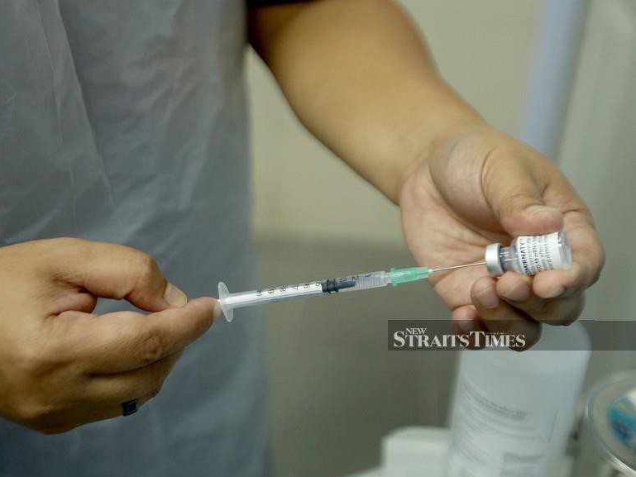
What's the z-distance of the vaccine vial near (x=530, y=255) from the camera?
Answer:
40.1 centimetres
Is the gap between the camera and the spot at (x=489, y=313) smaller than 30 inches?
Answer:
yes
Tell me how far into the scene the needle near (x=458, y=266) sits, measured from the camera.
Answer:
45.4 centimetres
